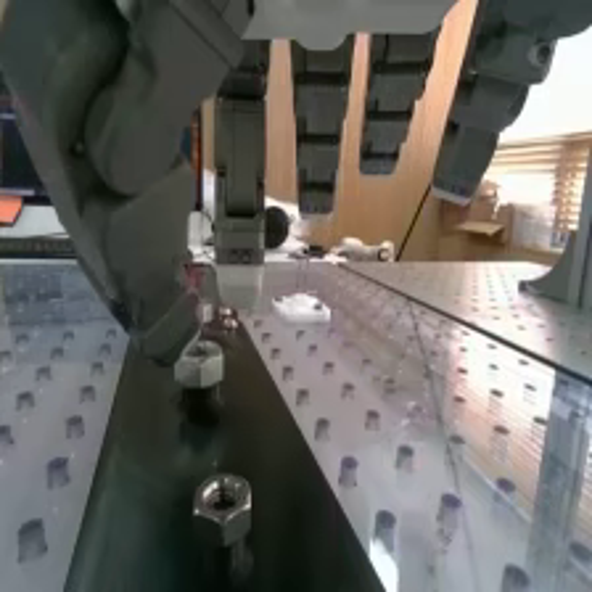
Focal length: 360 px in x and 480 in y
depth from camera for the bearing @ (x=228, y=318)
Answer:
Approx. 244 mm.
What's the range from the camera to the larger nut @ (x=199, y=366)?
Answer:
Approx. 137 mm.
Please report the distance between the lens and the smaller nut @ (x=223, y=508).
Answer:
Approx. 85 mm.
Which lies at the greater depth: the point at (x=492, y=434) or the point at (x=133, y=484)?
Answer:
The point at (x=492, y=434).
